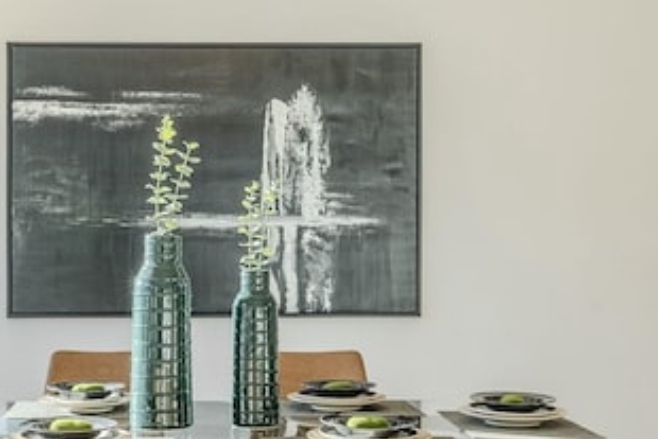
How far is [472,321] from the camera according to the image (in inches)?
178

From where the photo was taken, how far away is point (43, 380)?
14.1 ft

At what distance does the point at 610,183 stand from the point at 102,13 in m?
2.18

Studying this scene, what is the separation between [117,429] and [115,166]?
1.99 m

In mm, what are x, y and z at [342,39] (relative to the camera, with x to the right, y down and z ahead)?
(52, -729, 4471)

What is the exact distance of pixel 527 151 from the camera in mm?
4564

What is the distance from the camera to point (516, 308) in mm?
4552

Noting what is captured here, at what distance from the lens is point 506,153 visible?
4.56 m

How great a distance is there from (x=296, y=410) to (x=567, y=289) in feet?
6.45

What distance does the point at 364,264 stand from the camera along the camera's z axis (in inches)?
175

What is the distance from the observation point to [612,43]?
4619 millimetres

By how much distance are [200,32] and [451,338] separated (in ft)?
5.25

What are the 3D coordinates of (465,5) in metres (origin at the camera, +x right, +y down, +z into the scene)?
(0.55, -0.87, 4.54)

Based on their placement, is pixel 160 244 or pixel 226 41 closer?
pixel 160 244

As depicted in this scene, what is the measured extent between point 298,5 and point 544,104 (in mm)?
1082

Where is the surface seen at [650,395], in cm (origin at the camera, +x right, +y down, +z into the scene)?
(131, 72, 462)

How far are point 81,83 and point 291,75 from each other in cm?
84

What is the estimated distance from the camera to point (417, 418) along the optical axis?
9.07 ft

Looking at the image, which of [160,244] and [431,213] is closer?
[160,244]

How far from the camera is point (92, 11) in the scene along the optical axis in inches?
171
